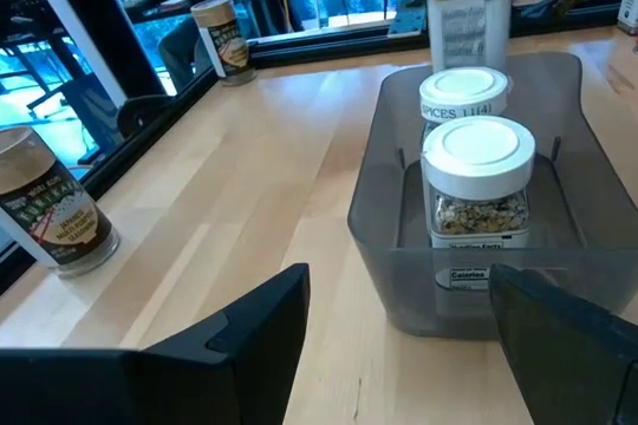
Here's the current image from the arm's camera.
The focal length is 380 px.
To tow the tan lid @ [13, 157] over to the white-lidded jar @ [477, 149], which way should the robot drag it, right or left? Answer: right
Annotating this image, I draw a line starting at the tan lid and ending at the gripper. Does it head right or left? Answer: right
Which wording, closer to or farther from, turns 'the tan lid is ___ the lens than the white-lidded jar' into a correct statement? Answer: farther from
If the two objects were slid sideways until they lined up along the camera's line of sight, which would be blocked from view, the white-lidded jar or the tan lid? Answer: the tan lid
